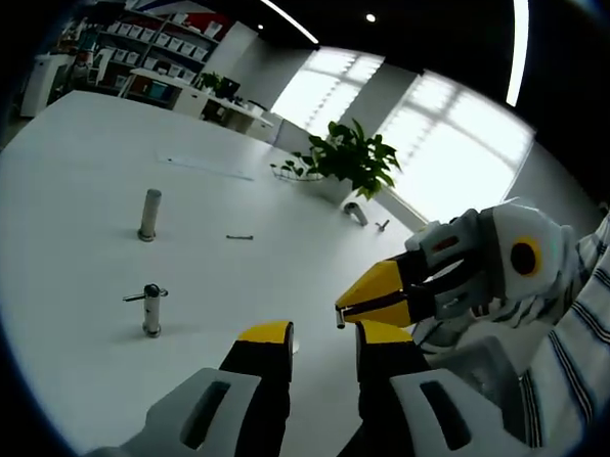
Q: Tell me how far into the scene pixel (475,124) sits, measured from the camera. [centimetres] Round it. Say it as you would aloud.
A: One hundred sixty-nine centimetres
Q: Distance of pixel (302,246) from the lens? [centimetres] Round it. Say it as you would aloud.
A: Forty-five centimetres
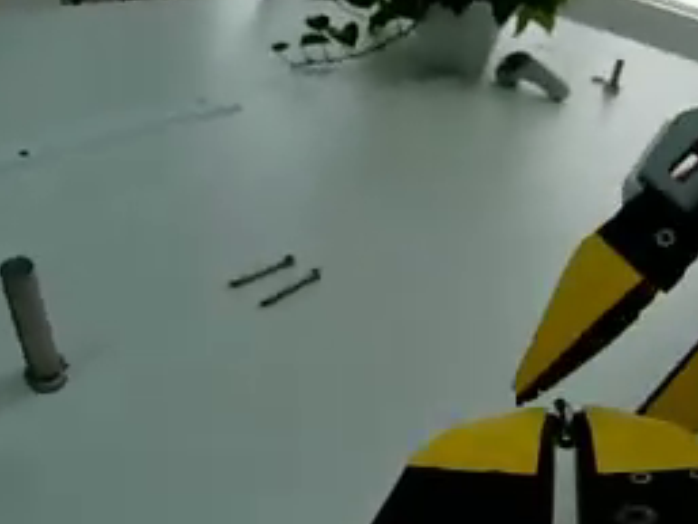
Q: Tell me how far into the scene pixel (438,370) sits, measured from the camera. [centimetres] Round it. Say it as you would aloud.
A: Thirty-two centimetres
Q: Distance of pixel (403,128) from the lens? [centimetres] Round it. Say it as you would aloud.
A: Sixty-two centimetres
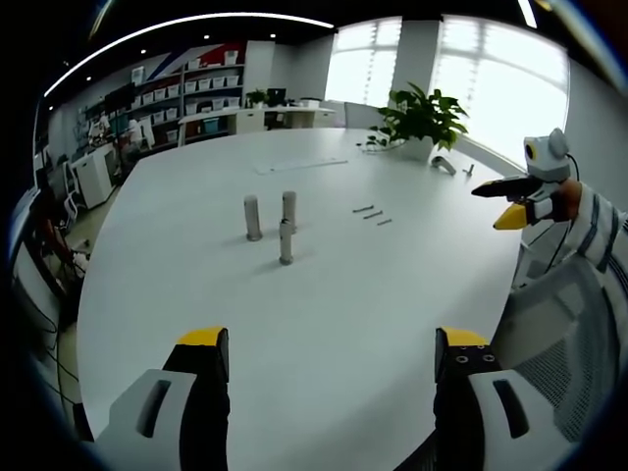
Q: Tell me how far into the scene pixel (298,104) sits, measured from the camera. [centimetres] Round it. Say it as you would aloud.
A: Three hundred seventeen centimetres
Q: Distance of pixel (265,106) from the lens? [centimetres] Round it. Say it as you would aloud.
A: Two hundred eighty-four centimetres
